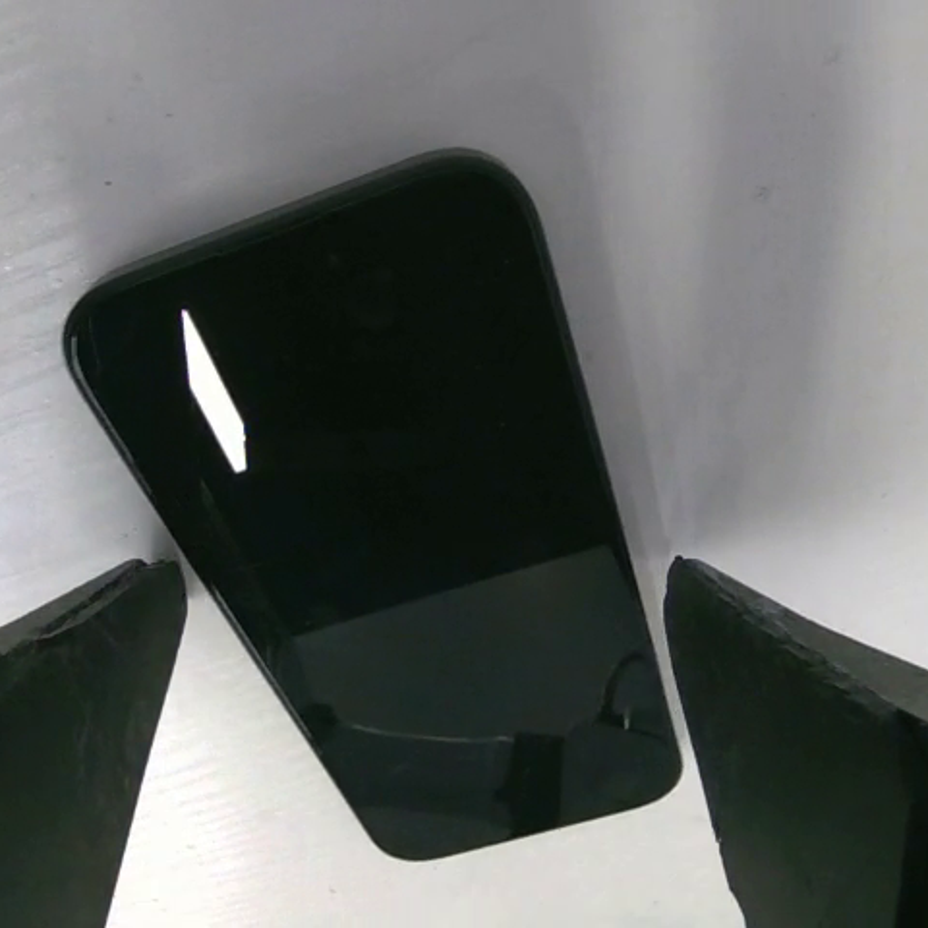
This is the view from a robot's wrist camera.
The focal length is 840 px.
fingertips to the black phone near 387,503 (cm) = 1.7
